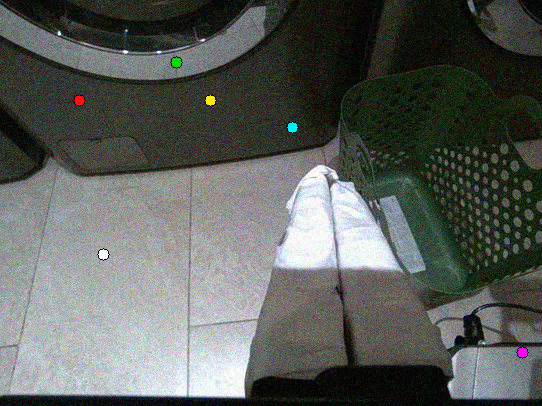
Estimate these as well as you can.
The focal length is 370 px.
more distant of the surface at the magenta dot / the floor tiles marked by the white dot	floor tiles marked by the white dot
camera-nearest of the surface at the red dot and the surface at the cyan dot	surface at the red dot
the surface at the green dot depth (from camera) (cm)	65.1
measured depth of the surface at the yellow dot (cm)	73.4
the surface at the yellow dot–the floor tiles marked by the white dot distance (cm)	42.1
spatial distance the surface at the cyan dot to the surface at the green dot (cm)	29.3
